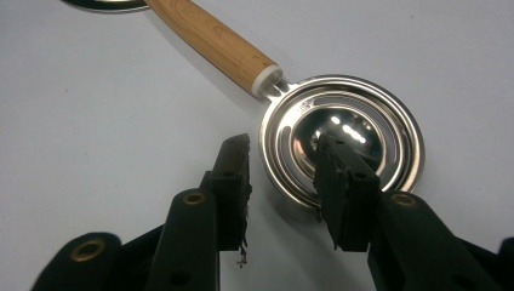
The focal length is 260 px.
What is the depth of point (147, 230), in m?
0.12
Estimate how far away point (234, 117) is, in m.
0.14
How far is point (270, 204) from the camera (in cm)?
12.4
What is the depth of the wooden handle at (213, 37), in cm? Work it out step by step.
Actual size ≈ 2.1 cm
Edge pixels: (200, 55), (224, 24)
Apparent size = √((224 - 200)² + (55 - 24)²) = 39 px
Distance = focal length × actual size / apparent size = 260 × 2.1 / 39 = 14.0 cm
